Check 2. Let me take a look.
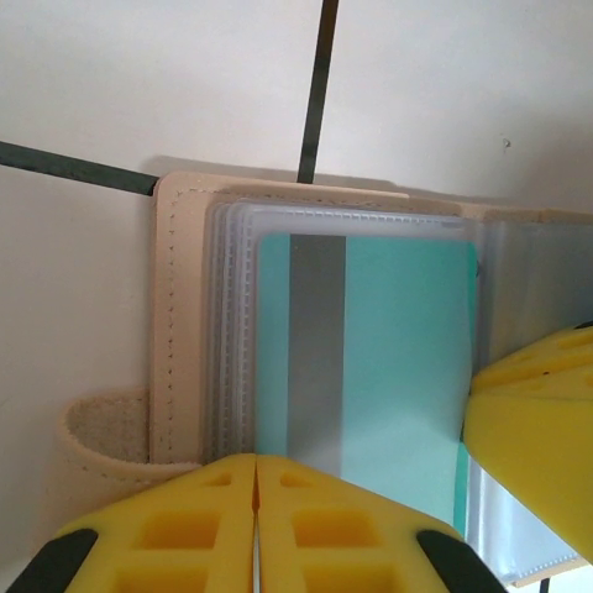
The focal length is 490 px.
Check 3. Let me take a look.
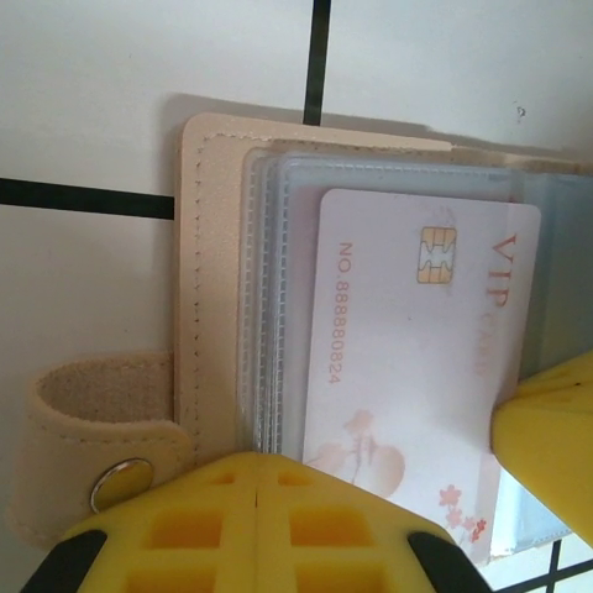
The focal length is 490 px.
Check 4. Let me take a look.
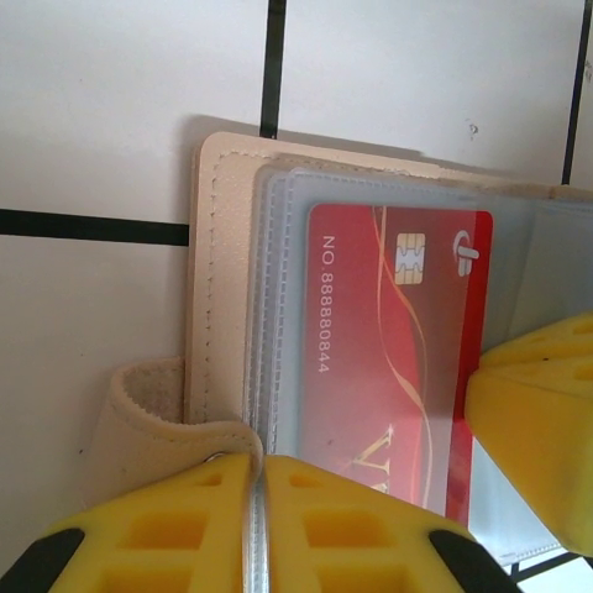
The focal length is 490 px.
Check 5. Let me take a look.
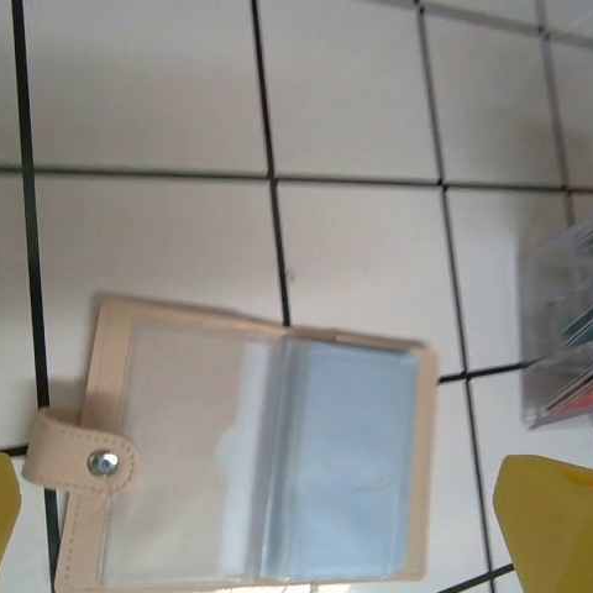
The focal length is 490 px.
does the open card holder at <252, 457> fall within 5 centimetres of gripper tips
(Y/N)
N
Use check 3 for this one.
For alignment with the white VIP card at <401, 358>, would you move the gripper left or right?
My answer: right.
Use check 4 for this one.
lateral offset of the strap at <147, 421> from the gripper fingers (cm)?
1.8 centimetres to the left, approximately.
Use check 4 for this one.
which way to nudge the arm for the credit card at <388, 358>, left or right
Going by the photo, right.
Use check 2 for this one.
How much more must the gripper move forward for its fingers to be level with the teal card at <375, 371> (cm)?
1.8 centimetres in the pointing direction.
